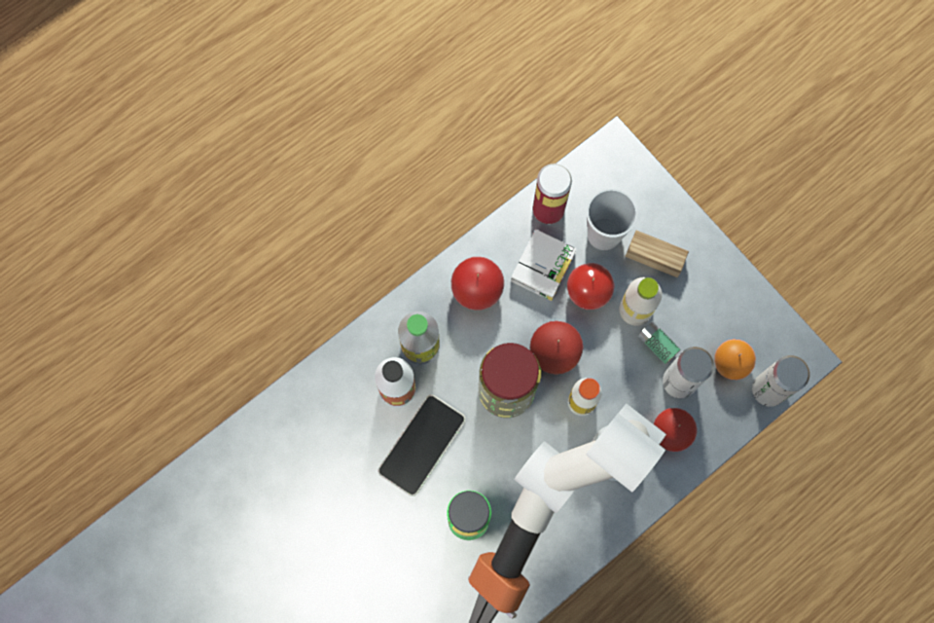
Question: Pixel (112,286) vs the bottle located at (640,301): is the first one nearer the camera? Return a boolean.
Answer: false

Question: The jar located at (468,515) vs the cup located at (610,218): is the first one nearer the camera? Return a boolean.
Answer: true

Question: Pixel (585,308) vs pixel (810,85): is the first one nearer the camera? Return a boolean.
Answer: true

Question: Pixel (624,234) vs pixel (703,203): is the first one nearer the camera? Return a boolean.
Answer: true

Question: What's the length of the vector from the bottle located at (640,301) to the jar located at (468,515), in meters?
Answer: 0.41 metres

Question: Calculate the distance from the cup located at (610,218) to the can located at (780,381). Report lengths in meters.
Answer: 0.38 metres

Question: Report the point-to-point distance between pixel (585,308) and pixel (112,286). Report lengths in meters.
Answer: 1.14 metres

